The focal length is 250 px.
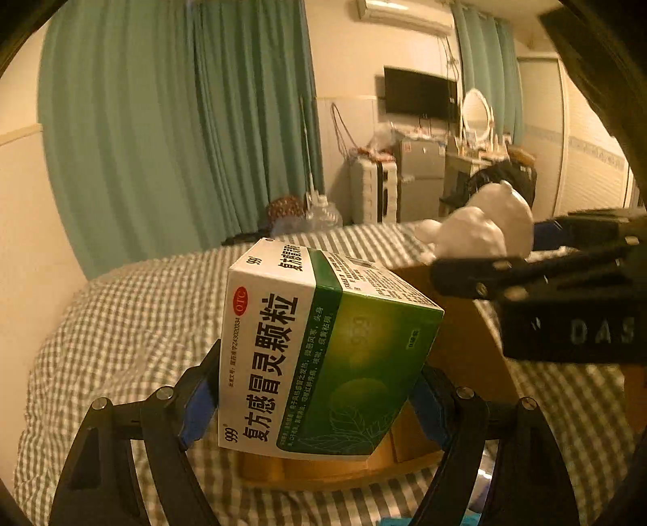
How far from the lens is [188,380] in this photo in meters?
0.08

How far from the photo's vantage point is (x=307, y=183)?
6.879ft

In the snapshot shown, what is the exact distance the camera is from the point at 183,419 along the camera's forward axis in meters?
0.06

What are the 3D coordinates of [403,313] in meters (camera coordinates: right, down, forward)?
(0.032, 0.013, 0.084)

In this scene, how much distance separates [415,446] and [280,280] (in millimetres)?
235

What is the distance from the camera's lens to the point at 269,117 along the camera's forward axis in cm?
174.1

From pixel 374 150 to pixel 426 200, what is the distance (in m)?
0.56

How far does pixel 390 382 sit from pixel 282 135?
86.55 inches

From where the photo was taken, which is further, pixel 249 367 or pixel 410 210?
pixel 410 210

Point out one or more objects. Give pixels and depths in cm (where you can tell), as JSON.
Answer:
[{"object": "wall-mounted screen", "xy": [421, 93], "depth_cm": 154.0}, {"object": "round mirror", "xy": [477, 109]}, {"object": "green-and-white medicine carton", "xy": [324, 356], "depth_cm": 8.7}]

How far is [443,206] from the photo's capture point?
4.667 ft

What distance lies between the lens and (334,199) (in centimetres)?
212.6

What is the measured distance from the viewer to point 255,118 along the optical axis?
172.9 cm

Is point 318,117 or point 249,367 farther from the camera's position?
point 318,117

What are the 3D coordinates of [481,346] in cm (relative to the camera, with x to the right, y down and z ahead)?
(14.9, 6.1, 17.9)

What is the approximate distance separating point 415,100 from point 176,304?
222.9cm

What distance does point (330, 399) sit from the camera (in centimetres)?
9.3
